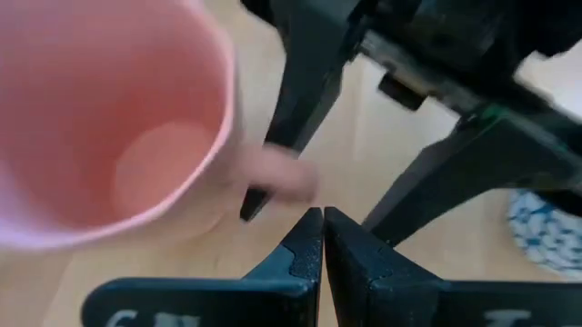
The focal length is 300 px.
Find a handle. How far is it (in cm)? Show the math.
Pixel: (284, 177)
Opposite edges: (269, 194), (287, 150)
Size in the image = sqrt((287 - 269)^2 + (194 - 150)^2) = 48 px
True size ≈ 1.7 cm
Distance from the camera = focal length * true size / size in the image = 300 * 1.7 / 48 = 10.6 cm
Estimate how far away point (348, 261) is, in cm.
7.2
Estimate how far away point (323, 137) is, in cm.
20.0
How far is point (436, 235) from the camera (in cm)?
18.8
